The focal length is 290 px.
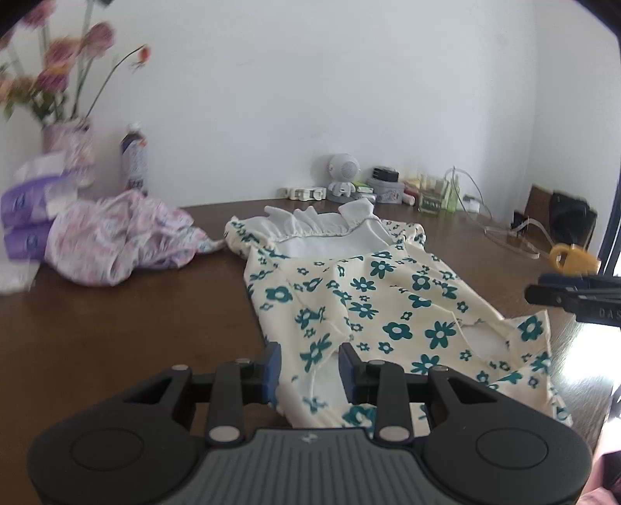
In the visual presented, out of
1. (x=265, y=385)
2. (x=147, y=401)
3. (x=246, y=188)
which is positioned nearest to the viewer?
(x=147, y=401)

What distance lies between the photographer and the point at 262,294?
12.10 inches

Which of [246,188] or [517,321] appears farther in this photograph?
[246,188]

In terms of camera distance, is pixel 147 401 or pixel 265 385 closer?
pixel 147 401

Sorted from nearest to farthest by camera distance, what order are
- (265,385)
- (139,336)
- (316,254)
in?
(265,385), (139,336), (316,254)

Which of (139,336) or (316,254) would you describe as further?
(316,254)

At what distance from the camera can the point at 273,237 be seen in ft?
1.51

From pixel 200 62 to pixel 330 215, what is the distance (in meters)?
0.48

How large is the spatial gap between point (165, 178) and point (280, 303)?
0.50 m

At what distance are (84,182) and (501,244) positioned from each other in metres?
0.97

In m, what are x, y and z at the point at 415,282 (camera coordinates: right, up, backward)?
(0.137, -0.002, -0.358)

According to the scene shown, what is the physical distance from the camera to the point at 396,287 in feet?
1.16

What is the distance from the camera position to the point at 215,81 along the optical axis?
0.53 m

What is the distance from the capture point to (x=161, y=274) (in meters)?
0.35

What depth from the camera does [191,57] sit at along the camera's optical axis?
1.534ft

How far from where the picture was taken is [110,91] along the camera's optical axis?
417mm

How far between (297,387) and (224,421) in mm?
156

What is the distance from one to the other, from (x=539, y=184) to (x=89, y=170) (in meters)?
1.93

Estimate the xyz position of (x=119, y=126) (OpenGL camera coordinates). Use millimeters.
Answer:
(-425, 343, -469)

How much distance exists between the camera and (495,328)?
292 mm

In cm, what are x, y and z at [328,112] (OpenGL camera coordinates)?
(4.9, 45.5, -68.2)

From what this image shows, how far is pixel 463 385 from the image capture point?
80mm

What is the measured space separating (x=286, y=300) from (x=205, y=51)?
0.61 meters
